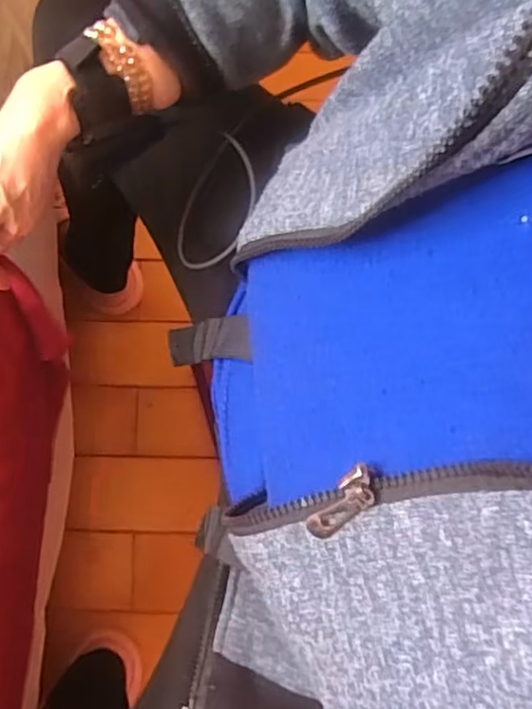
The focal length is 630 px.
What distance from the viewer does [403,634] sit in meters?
0.23

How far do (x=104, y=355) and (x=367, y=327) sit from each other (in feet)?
2.16

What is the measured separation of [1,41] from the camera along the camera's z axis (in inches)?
21.19

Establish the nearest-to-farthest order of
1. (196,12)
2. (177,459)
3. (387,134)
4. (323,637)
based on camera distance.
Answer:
(387,134) → (323,637) → (196,12) → (177,459)

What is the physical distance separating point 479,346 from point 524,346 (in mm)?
15

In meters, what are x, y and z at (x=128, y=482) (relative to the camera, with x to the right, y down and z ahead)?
(-0.182, 0.160, 0.830)

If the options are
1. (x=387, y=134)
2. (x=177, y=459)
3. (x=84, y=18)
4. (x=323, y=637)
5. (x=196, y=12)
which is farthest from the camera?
(x=177, y=459)

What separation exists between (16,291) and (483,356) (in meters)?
0.39

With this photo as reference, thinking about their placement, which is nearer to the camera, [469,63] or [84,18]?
[469,63]

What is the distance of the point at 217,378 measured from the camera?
44.3 cm

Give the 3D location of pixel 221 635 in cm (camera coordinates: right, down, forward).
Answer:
(-3.1, 16.2, 40.4)

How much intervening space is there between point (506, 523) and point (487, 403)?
33 millimetres

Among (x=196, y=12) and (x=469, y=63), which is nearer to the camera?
(x=469, y=63)

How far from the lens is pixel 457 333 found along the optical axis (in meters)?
0.22

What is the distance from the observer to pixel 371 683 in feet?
0.80

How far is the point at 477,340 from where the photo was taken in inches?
8.33

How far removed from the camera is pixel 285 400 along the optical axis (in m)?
0.28

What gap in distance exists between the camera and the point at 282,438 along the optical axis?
0.28 meters

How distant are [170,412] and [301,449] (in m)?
0.61

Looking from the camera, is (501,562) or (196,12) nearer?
(501,562)

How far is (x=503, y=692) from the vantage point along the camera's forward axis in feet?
0.68

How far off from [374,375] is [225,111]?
275 mm

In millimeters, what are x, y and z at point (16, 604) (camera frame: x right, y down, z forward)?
(-187, 182, 475)
